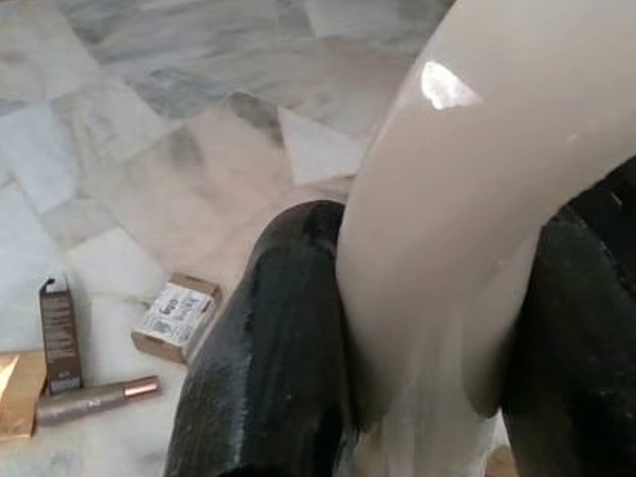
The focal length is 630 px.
depth excess of the surface at [8, 193] over the surface at [10, 317]	20.2 centimeters
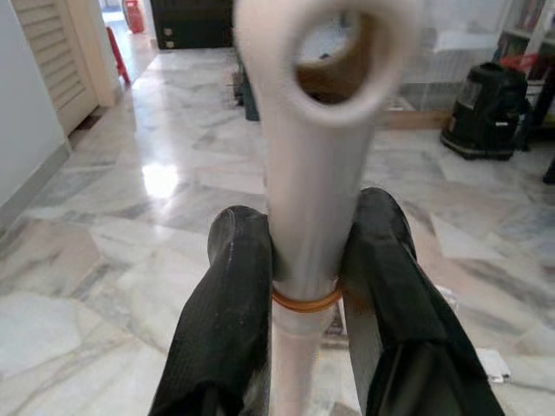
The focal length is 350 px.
depth excess of the surface at [9, 229] over the surface at [120, 374]	44.5 centimeters
